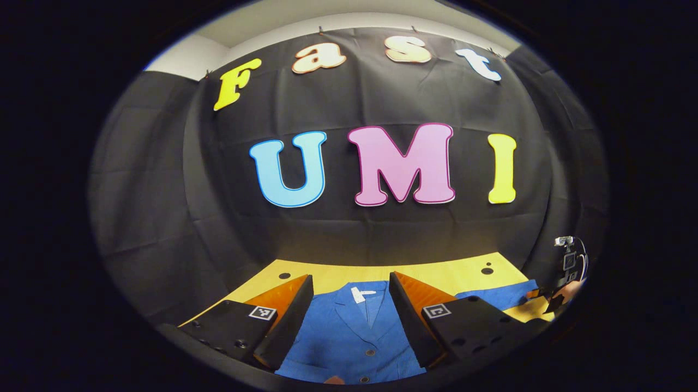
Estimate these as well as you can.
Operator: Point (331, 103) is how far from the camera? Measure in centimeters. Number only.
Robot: 51.4
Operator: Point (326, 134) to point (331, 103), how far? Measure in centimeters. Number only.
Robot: 12.8
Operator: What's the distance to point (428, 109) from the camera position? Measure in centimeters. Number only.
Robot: 43.2
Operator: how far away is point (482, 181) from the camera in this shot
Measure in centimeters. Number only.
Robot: 46.7
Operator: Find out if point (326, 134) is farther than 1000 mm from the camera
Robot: No.
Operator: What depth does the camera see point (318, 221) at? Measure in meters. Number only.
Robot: 0.674
